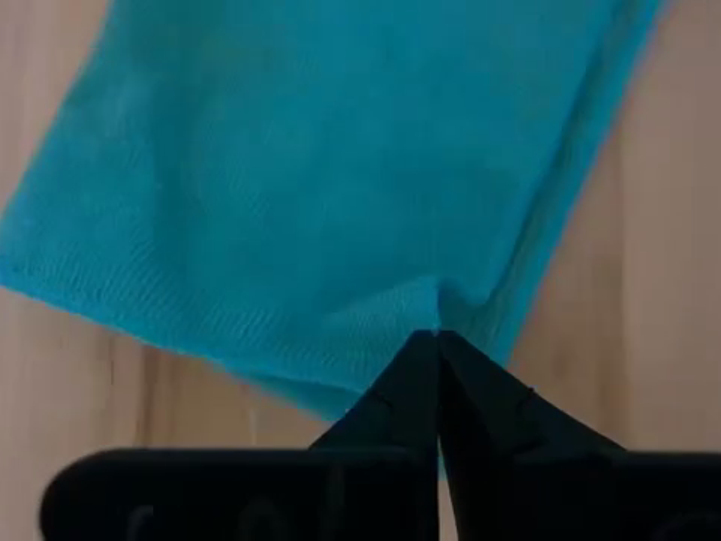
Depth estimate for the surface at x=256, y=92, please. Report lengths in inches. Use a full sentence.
The distance from the camera to the surface at x=256, y=92 is 5.7 in.

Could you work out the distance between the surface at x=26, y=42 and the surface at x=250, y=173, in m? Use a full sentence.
The Euclidean distance from the surface at x=26, y=42 to the surface at x=250, y=173 measures 0.092 m.

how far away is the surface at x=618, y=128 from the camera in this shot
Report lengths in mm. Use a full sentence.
Relative to the camera, the surface at x=618, y=128 sits at a depth of 133 mm.

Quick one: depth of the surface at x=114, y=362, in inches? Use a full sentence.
Relative to the camera, the surface at x=114, y=362 sits at a depth of 5.9 in.

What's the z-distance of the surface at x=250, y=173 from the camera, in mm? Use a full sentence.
Seen from the camera, the surface at x=250, y=173 lies at a depth of 143 mm.

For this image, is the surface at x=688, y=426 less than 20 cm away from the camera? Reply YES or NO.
YES

